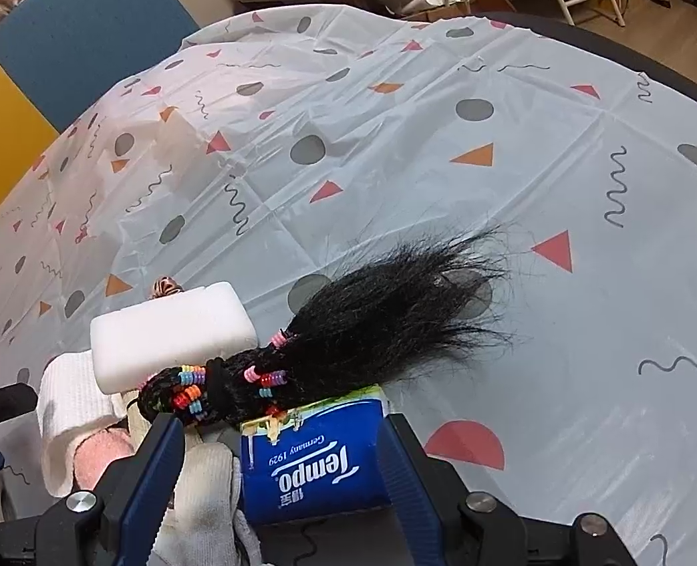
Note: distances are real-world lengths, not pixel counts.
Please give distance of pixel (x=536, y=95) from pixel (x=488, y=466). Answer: Roughly 28.1 cm.
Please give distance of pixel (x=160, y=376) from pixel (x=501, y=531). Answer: Roughly 17.7 cm.
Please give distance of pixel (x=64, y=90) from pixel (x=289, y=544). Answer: Roughly 90.3 cm.
